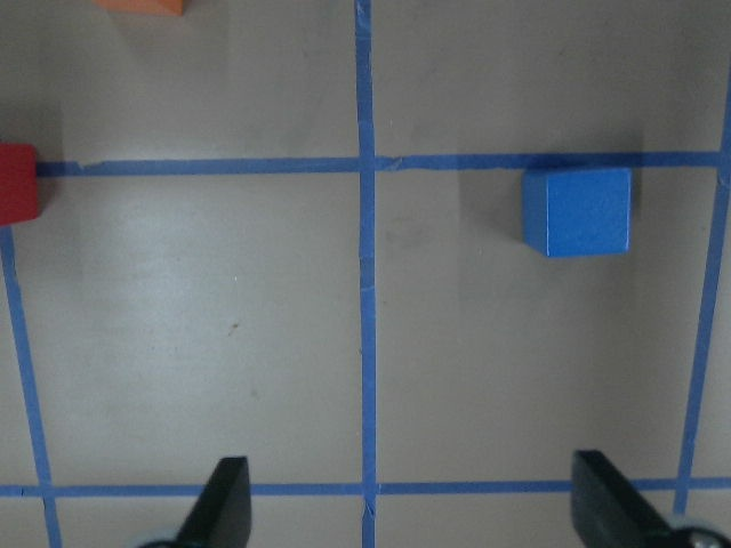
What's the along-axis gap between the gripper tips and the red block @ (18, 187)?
Approx. 0.183 meters.
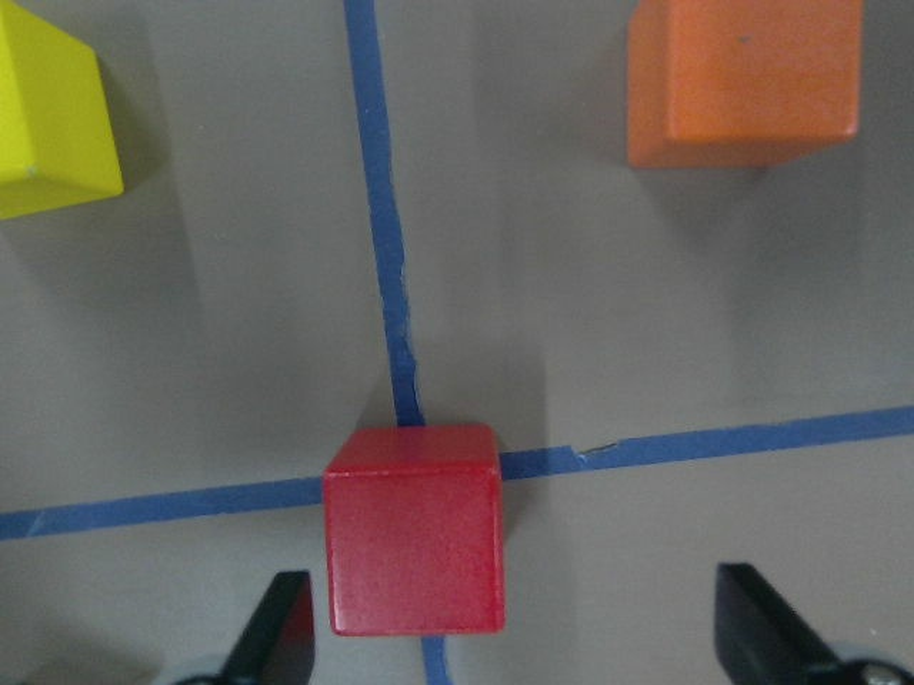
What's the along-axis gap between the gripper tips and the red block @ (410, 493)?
Approx. 0.023 meters.
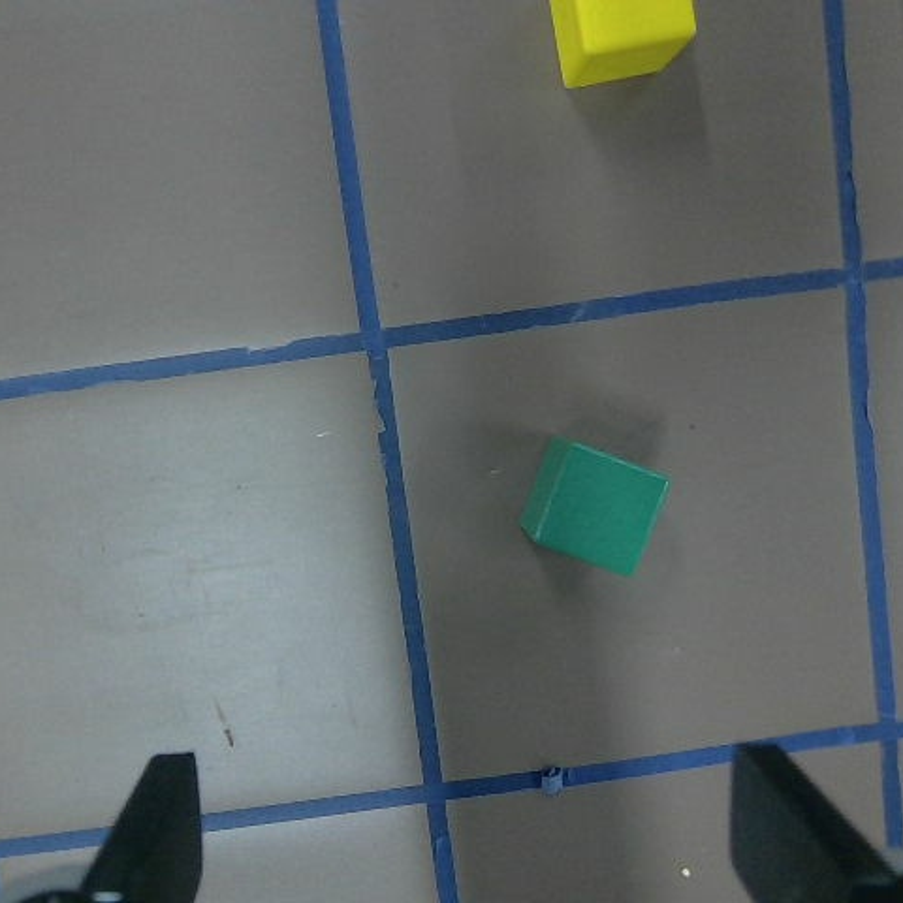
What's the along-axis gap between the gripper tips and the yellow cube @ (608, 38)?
Approx. 0.239 meters.
